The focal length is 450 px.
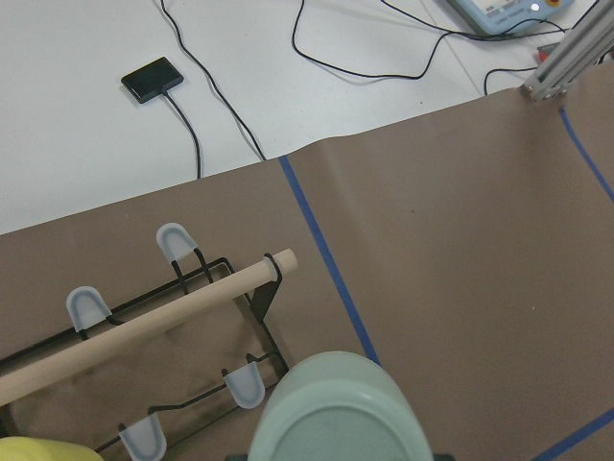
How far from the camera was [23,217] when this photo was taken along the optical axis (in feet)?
1.758

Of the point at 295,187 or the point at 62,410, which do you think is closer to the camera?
the point at 62,410

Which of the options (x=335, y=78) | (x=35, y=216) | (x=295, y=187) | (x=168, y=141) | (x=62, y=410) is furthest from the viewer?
(x=335, y=78)

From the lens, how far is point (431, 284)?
490 millimetres

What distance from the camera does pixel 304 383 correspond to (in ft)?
0.533

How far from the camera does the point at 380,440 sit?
0.150 metres

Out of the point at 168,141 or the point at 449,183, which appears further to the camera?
the point at 168,141

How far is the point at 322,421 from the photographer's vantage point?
0.151m

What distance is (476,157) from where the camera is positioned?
1.853ft

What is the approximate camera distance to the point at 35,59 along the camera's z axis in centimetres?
61.9

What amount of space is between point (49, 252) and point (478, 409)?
451 millimetres

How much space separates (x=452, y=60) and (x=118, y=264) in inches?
25.22

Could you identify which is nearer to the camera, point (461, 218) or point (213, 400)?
point (213, 400)

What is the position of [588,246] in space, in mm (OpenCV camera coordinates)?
(348, 17, 549)

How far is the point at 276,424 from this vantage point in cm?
15.2

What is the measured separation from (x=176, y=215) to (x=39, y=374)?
0.249 metres

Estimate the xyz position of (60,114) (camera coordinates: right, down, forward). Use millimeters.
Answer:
(-329, -157, 595)

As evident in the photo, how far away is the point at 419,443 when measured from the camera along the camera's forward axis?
0.152 meters

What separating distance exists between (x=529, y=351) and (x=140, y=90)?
59.0 cm

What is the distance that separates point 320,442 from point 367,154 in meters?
0.428

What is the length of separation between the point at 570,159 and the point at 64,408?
648mm

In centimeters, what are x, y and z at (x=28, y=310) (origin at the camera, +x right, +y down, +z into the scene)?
(-25.5, 7.1, 40.6)

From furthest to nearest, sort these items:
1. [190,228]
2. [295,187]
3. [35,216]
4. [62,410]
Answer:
[35,216], [295,187], [190,228], [62,410]
